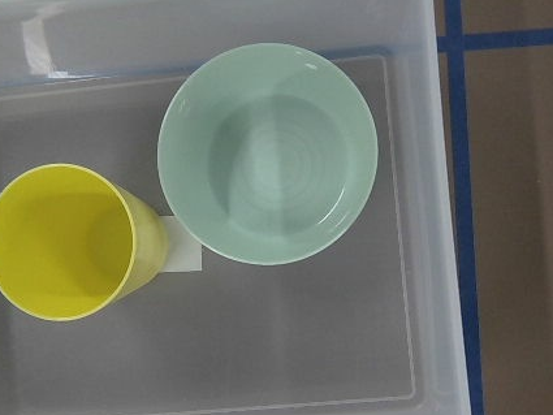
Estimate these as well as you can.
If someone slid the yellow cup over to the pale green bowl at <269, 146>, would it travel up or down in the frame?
up
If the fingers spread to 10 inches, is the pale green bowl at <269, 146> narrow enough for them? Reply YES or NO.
YES
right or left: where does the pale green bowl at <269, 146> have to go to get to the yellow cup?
left
